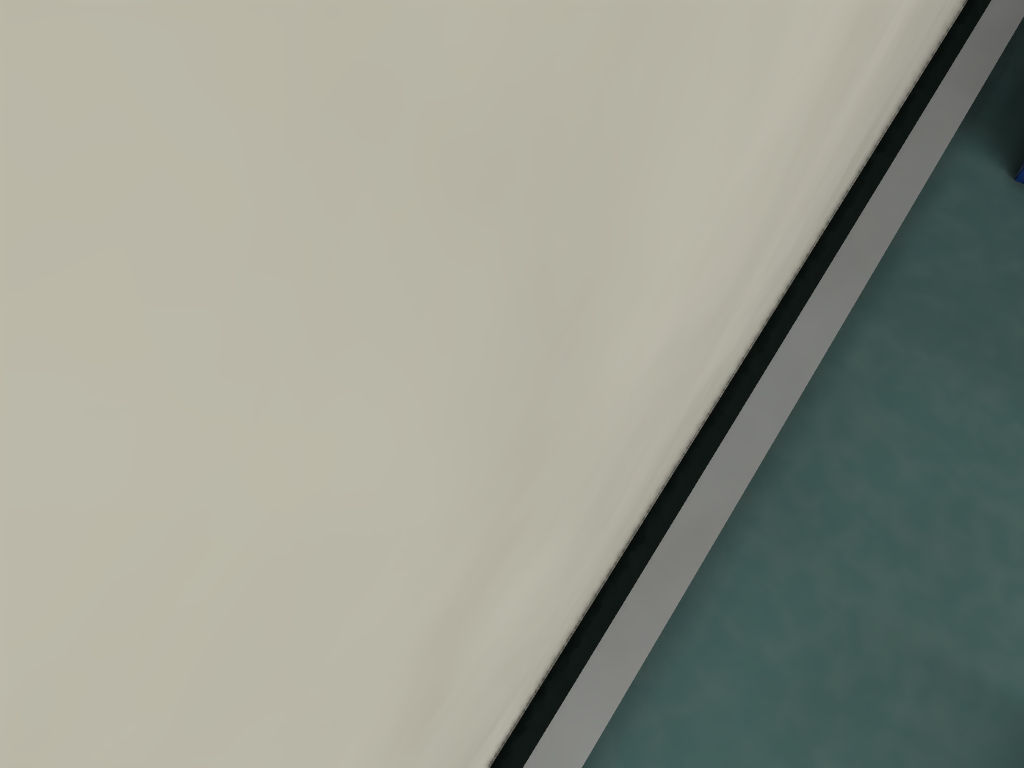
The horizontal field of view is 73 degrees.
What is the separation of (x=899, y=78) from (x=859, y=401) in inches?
18.55

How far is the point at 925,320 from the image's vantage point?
112.4 centimetres

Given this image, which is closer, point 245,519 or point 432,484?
point 245,519

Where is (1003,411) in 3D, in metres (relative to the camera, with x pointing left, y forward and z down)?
(-0.752, 1.055, 0.042)

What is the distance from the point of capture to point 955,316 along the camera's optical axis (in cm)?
112.0

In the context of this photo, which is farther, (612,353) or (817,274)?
(817,274)

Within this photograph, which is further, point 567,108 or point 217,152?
point 567,108

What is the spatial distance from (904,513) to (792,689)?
30.8 centimetres

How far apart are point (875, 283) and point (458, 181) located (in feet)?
4.000

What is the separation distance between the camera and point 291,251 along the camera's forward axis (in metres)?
0.093

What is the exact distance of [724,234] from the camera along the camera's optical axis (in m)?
0.370

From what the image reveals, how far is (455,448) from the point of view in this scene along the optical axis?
0.186 metres

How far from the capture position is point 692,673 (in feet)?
3.200

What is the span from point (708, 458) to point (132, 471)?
1065 millimetres

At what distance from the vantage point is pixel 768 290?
32.56 inches

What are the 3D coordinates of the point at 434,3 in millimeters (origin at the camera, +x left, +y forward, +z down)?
(10, 92, -51)

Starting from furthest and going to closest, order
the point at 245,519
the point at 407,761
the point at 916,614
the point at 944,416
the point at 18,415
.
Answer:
the point at 944,416 → the point at 916,614 → the point at 407,761 → the point at 245,519 → the point at 18,415

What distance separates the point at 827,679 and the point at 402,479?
989 millimetres

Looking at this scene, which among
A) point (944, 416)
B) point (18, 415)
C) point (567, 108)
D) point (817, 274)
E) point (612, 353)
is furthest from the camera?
point (817, 274)

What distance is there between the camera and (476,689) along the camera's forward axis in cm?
45.5

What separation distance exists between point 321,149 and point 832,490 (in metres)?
1.100

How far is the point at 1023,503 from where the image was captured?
100.3 cm

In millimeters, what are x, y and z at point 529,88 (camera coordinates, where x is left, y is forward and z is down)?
(-3, 123, -53)
